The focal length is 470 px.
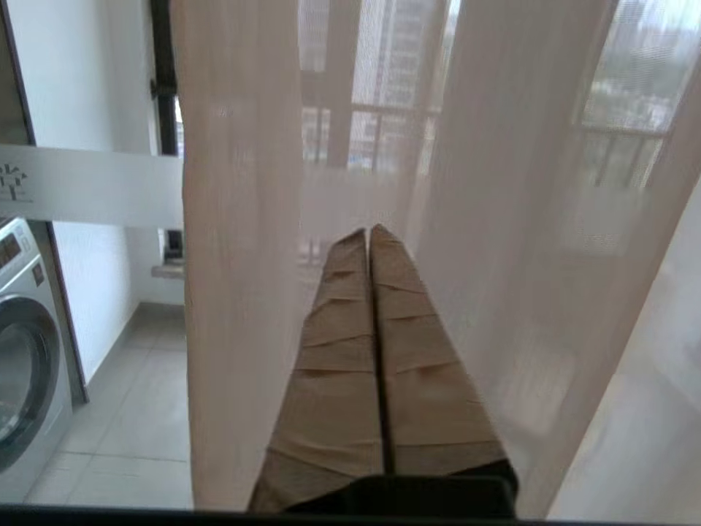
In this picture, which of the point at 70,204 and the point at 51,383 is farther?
the point at 51,383

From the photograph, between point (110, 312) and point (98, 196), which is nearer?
point (98, 196)

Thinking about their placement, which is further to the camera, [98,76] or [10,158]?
[98,76]

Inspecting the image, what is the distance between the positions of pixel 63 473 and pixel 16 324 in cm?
54.3

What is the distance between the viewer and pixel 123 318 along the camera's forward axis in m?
1.923

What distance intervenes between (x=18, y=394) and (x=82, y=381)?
37.3 centimetres

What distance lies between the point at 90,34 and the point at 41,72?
0.989 ft

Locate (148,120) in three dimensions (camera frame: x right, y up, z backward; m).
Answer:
(-0.781, 0.548, -1.790)

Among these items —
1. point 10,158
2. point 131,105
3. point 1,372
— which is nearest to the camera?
point 10,158

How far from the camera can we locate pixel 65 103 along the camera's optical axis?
1384 mm

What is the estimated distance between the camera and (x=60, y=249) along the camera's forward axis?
1.426m

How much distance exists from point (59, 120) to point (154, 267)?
790 millimetres

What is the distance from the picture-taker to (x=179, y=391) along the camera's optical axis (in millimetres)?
1736

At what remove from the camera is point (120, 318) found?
1.892m

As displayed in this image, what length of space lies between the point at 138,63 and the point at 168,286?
3.039 feet

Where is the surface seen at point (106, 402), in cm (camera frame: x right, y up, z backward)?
(-88.4, -50.8, -165.3)

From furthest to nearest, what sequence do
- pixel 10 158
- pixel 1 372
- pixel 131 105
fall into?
pixel 131 105 → pixel 1 372 → pixel 10 158

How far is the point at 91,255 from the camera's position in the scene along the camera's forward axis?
1625 millimetres

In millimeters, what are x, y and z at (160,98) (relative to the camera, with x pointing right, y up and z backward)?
(-737, 638, -1797)

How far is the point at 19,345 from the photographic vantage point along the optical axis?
1.212 metres

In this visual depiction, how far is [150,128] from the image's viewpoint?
1.803 meters

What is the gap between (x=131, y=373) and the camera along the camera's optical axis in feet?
5.839

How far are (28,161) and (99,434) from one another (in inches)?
55.82
